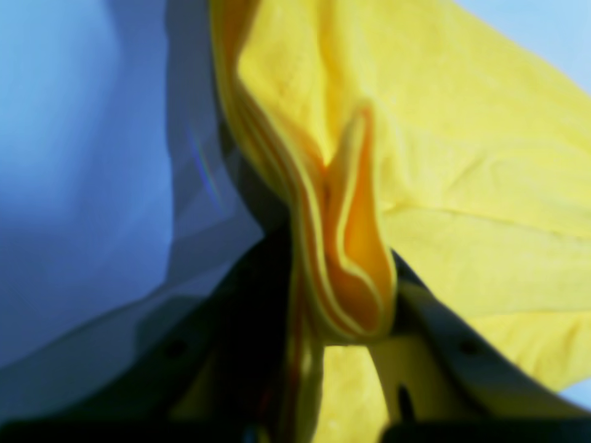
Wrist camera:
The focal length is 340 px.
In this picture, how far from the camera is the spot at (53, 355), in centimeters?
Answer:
~9.5 cm
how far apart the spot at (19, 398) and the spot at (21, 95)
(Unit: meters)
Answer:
~0.079 m
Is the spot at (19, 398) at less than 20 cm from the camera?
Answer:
yep
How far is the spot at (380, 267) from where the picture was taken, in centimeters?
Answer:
~8.7 cm
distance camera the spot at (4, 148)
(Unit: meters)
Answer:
~0.090 m
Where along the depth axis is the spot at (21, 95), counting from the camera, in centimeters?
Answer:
~9.1 cm
